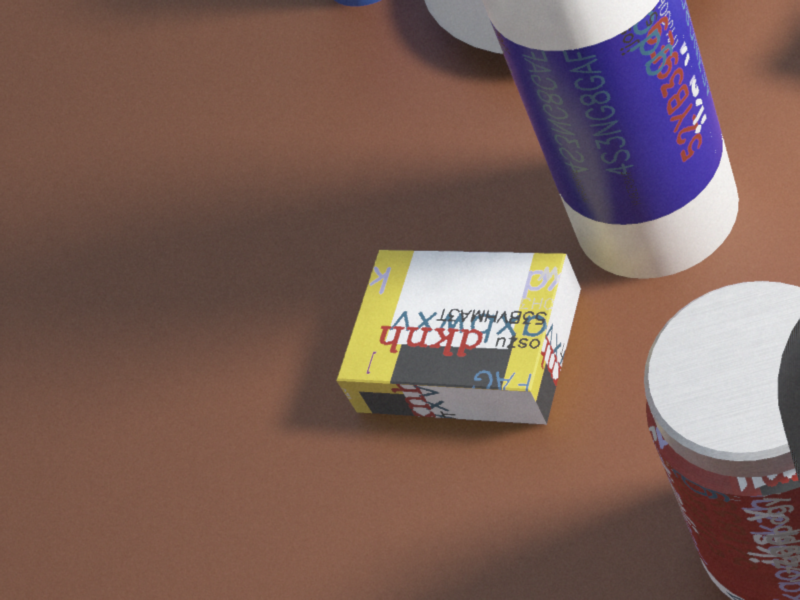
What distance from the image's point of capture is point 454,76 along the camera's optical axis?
0.874 m

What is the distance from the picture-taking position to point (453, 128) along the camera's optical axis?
85.3 centimetres

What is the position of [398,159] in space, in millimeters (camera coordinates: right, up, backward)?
(-1, 71, -852)

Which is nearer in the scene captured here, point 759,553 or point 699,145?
point 759,553

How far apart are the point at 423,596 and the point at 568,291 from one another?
0.151 m

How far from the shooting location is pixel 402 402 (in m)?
0.747

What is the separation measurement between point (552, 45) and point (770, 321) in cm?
14.2

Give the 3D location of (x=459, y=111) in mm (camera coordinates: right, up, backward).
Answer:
(30, 96, -858)

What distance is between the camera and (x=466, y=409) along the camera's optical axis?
73.7 centimetres

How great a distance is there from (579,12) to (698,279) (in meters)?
0.168

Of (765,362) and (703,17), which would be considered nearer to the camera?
(765,362)

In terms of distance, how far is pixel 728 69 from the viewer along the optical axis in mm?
816

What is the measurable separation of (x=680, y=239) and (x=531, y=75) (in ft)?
0.386

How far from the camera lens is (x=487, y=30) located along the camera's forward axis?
86.6cm

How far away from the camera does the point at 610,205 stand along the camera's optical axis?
720 mm

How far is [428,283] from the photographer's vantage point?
0.761 m

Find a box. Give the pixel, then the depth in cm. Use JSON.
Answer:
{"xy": [461, 335], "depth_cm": 73.7}

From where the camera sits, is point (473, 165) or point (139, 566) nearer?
point (139, 566)
